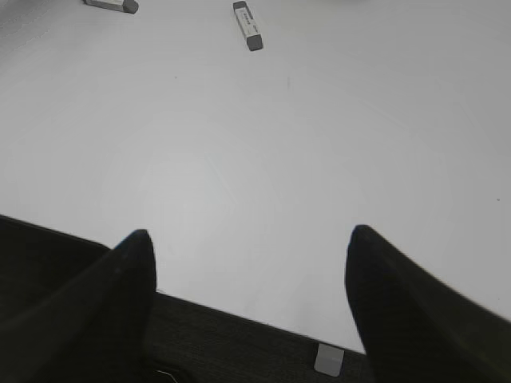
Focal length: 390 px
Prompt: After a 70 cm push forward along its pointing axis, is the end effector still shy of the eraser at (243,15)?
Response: Nope

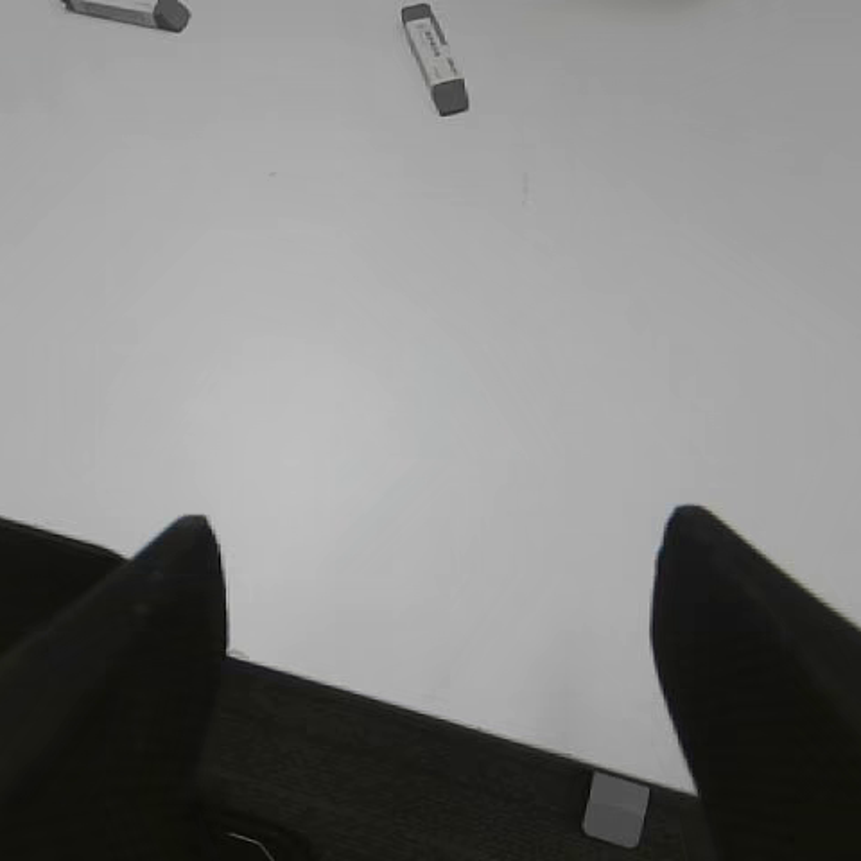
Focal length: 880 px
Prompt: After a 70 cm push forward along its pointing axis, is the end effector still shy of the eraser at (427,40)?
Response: Nope

